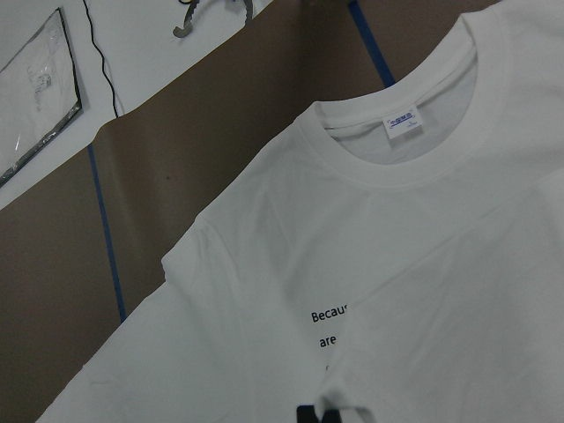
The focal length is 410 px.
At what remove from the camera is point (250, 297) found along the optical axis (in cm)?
41.6

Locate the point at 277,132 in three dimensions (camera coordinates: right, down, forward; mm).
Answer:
(-6, -81, 427)

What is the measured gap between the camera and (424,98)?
358 millimetres

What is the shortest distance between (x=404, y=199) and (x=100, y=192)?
1.319ft

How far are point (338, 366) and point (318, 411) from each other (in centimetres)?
3.3

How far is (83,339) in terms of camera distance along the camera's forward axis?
0.53 m

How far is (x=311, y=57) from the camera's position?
16.47 inches

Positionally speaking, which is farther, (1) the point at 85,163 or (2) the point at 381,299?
(1) the point at 85,163

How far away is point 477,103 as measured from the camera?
33.6cm

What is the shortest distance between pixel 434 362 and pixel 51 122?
0.84m

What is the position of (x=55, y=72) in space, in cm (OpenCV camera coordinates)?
(-46.0, -27.9, 82.3)

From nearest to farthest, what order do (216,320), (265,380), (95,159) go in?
(265,380) → (216,320) → (95,159)

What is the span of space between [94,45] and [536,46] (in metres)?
0.75

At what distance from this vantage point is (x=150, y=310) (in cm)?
48.0

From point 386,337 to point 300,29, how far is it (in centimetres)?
33.7

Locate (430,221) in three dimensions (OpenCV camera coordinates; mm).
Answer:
(124, 10, 342)

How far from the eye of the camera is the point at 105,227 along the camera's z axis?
0.54 m

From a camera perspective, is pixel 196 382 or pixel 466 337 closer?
pixel 466 337

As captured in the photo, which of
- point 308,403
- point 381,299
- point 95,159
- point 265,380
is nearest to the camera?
point 381,299

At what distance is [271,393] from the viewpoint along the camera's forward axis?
389mm

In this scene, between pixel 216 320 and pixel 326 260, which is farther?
pixel 216 320

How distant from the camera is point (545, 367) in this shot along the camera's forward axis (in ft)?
0.74

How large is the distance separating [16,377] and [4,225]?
23.7cm
